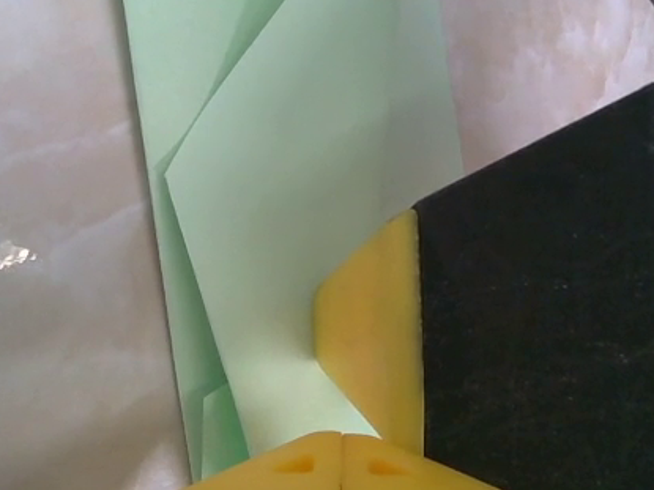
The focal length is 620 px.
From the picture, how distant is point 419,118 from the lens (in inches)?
6.10

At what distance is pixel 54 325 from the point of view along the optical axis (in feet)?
0.303

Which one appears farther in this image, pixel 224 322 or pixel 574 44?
pixel 574 44

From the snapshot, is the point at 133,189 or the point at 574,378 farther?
the point at 133,189

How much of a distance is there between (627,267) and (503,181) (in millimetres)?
18

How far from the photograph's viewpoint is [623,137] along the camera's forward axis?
6.6cm

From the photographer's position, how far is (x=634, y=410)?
65 millimetres

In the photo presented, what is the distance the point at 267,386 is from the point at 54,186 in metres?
0.052

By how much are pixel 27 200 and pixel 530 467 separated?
3.03 inches

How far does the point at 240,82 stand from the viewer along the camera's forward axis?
0.386 feet

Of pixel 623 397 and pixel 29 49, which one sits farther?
pixel 29 49

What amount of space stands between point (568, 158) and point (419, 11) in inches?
3.98

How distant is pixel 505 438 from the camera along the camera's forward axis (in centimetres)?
7.5

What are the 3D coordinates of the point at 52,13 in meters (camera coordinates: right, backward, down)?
(-0.042, -0.094, -0.035)

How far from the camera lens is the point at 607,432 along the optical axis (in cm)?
6.7

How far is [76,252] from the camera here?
0.312ft

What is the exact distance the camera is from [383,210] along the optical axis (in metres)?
0.140

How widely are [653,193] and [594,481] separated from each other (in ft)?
0.105

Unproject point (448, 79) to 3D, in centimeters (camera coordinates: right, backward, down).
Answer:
(3.2, -16.5, -4.4)

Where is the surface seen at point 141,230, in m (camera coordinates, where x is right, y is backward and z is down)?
(-0.031, -0.102, -0.002)

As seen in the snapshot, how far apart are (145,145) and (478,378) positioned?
65 mm

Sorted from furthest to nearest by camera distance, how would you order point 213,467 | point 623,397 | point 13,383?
point 213,467, point 13,383, point 623,397

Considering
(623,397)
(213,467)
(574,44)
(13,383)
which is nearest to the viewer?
(623,397)
